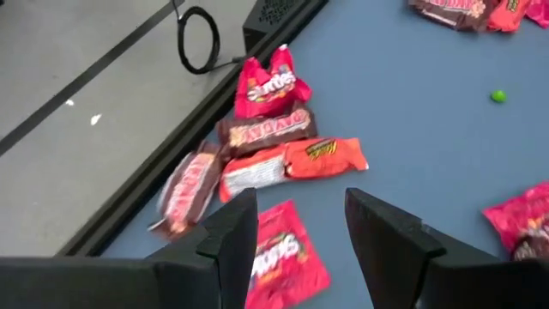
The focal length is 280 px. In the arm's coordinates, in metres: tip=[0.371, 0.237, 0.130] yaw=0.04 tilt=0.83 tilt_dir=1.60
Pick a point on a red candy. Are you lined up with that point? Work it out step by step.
Red candy: pixel (268, 90)
Spot straight below the gripper: (287, 254)
Offset right in the picture ≈ -0.017 m
Offset up in the picture ≈ 0.144 m
Picture right, in the arm's axes = (cos(yaw), sin(yaw)) = (cos(0.04), sin(0.04)) = (0.999, 0.040)
Picture up, in the arm's axes = (-sin(yaw), cos(yaw)) = (-0.040, 0.999)
Move = offset right · picture right + offset up · picture up = -0.017 · (0.999, 0.040) + 0.144 · (-0.040, 0.999) = (-0.023, 0.143) m
Goal = tip + move = (0.371, 0.237) + (-0.023, 0.143) = (0.348, 0.380) m
Length of the move = √((-0.023)² + 0.143²) = 0.145 m
Lined up (within 0.02 m)? 0.145 ≥ 0.02, so no
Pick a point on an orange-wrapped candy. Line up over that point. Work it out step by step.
Orange-wrapped candy: pixel (319, 158)
Spot straight below the gripper: (287, 254)
Offset right in the picture ≈ 0.028 m
Offset up in the picture ≈ 0.078 m
Picture right, in the arm's axes = (cos(yaw), sin(yaw)) = (cos(0.04), sin(0.04)) = (0.999, 0.040)
Picture up, in the arm's axes = (-sin(yaw), cos(yaw)) = (-0.040, 0.999)
Move = offset right · picture right + offset up · picture up = 0.028 · (0.999, 0.040) + 0.078 · (-0.040, 0.999) = (0.025, 0.079) m
Goal = tip + move = (0.371, 0.237) + (0.025, 0.079) = (0.396, 0.316) m
Length of the move = √(0.025² + 0.079²) = 0.083 m
Already lined up (within 0.02 m)? 0.083 ≥ 0.02, so no
